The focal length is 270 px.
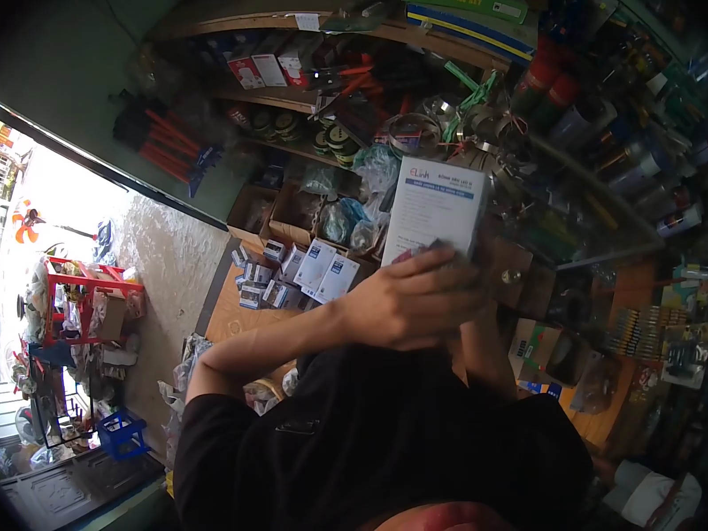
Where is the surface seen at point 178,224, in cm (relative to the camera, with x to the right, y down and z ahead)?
(-134.6, -32.0, 176.6)

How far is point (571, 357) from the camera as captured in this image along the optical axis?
2.709ft

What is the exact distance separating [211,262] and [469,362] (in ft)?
5.791

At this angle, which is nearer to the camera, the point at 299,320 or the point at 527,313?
the point at 299,320

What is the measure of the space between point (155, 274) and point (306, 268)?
1.579 metres

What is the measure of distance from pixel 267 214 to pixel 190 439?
1316mm

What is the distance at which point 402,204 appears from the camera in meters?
0.318

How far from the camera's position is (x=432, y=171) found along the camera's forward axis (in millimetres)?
291

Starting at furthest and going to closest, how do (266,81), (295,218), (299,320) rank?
(295,218) → (266,81) → (299,320)

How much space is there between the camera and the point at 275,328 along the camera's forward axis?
351 millimetres

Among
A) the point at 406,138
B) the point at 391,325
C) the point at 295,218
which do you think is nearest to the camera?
the point at 391,325

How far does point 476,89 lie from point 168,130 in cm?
94.0

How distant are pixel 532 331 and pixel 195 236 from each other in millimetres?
2150

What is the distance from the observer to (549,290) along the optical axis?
4.032 ft

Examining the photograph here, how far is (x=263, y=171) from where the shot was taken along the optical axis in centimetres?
138.8

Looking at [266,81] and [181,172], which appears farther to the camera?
[181,172]

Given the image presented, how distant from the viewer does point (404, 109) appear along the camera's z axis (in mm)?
623

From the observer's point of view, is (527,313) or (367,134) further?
(527,313)

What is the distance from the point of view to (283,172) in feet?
4.404

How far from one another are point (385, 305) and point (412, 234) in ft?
0.305

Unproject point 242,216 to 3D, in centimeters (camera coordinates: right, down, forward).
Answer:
(-68.3, -29.9, 155.8)

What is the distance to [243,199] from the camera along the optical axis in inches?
60.38

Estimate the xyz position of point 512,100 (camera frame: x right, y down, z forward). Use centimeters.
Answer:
(40.0, -42.4, 51.3)
